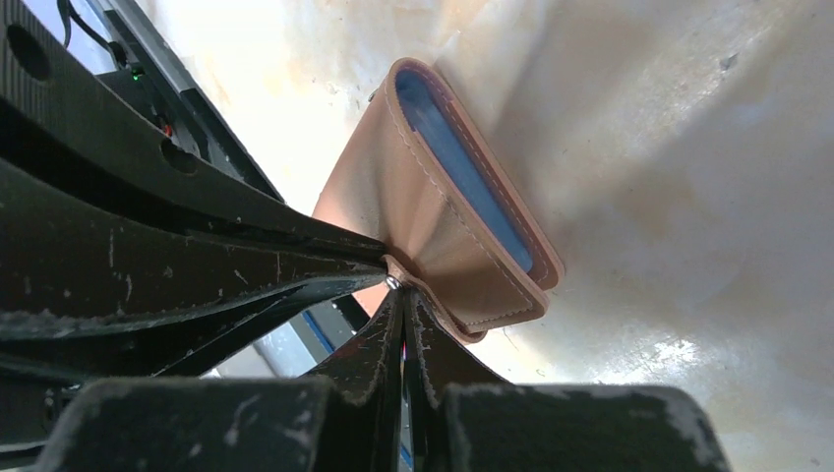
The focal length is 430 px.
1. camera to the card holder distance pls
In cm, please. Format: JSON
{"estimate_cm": 11.8}
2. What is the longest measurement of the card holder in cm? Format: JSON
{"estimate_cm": 7.3}
